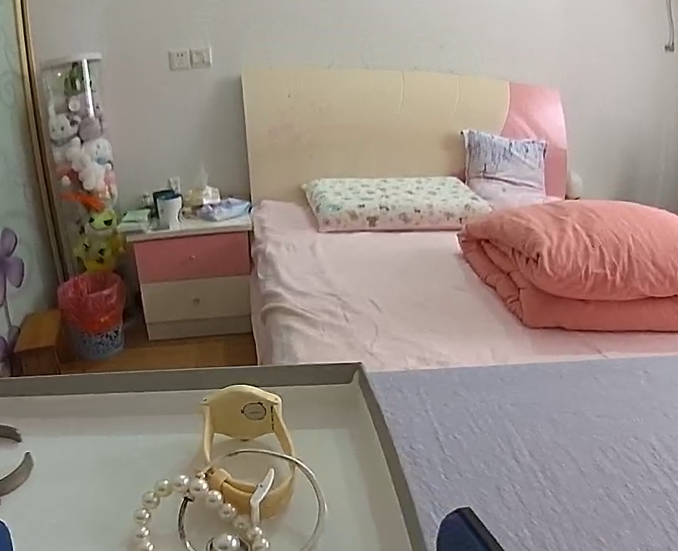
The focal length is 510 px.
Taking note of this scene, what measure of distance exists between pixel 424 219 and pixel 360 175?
0.472 metres

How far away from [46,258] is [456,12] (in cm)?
213.3

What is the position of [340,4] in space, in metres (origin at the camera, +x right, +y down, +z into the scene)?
(0.065, -1.177, 2.011)

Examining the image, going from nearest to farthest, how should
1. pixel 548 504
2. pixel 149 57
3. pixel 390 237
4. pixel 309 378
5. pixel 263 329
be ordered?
pixel 548 504
pixel 309 378
pixel 263 329
pixel 390 237
pixel 149 57

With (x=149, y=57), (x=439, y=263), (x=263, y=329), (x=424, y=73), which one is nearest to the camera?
(x=263, y=329)

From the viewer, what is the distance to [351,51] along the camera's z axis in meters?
2.088

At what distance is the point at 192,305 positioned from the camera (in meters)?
1.938

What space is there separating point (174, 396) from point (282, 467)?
106mm

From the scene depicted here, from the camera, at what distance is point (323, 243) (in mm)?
1671

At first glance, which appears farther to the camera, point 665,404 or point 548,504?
point 665,404

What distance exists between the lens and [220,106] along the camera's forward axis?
2.059 metres

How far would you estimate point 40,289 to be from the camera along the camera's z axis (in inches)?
72.59

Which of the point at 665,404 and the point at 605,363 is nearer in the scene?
the point at 665,404

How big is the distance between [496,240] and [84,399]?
128.7cm

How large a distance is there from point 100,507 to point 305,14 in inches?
85.08

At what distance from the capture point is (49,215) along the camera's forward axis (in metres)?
1.985

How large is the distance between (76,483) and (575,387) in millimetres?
371

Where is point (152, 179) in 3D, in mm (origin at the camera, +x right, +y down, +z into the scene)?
(-780, -432, 2087)

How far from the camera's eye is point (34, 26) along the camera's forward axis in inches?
69.13

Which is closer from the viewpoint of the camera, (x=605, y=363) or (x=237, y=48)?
(x=605, y=363)

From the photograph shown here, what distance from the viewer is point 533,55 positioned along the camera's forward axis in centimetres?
222.8

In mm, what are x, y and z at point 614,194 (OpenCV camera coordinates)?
(1544, -505, 2538)

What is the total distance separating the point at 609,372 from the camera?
40.2cm
